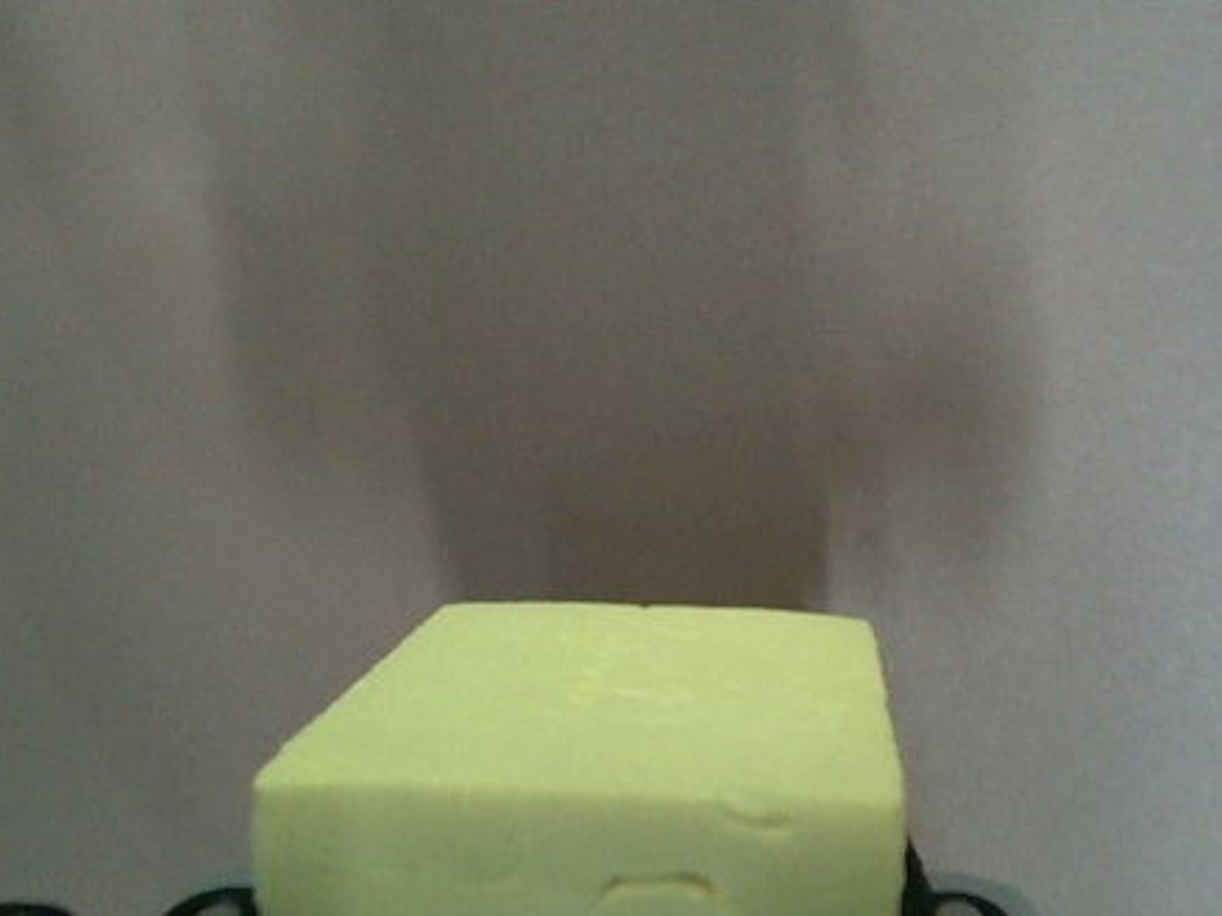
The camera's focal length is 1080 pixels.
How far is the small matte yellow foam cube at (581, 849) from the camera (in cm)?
10.2
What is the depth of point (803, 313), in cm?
18.5
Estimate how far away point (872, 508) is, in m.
0.189
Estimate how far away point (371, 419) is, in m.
0.214
